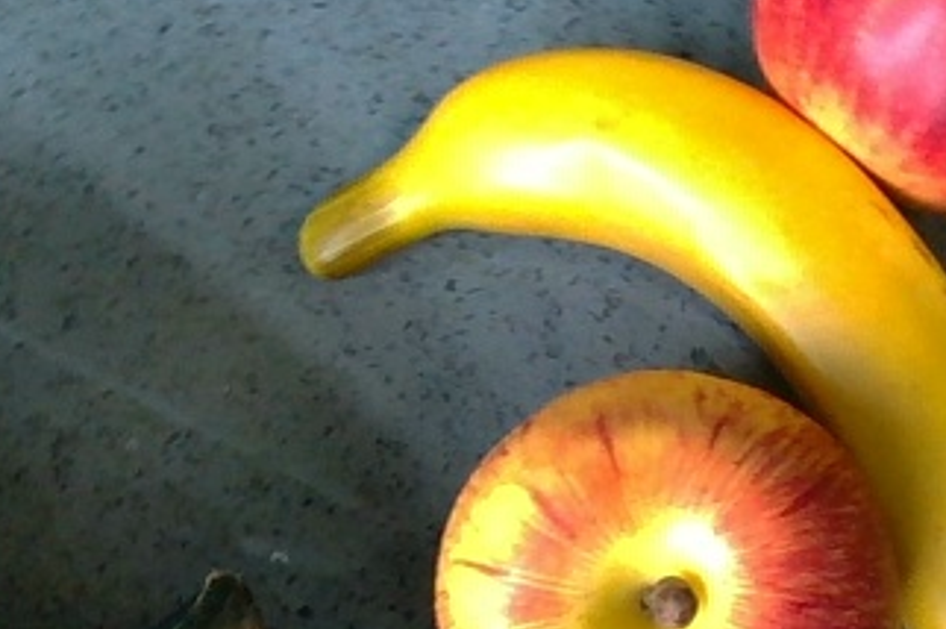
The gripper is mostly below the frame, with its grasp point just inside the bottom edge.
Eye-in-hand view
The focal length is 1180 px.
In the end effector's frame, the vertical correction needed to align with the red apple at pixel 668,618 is 48 millimeters down.
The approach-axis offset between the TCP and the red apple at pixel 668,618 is 53 millimeters.
